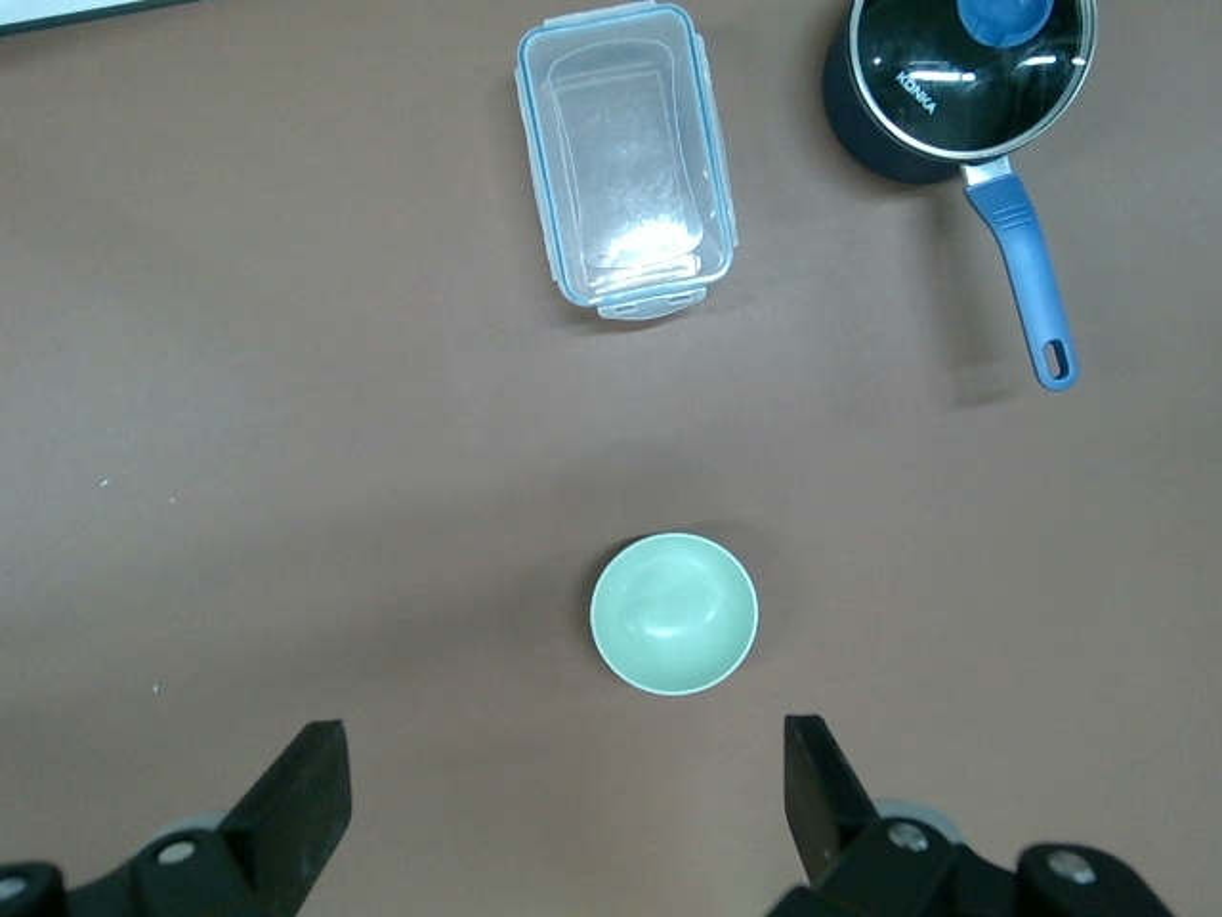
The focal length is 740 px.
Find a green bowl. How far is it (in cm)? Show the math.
Position in the image: (673, 614)
Edge pixels: (590, 615), (758, 615)
Size in the image = 758 - 590 = 168 px
True size ≈ 13.8 cm
Distance from the camera = focal length * true size / size in the image = 740 * 13.8 / 168 = 60.8 cm
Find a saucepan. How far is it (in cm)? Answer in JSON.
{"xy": [965, 86], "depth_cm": 51.5}
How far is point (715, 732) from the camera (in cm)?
64.5
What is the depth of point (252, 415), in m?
0.618
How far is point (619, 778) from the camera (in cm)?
65.0
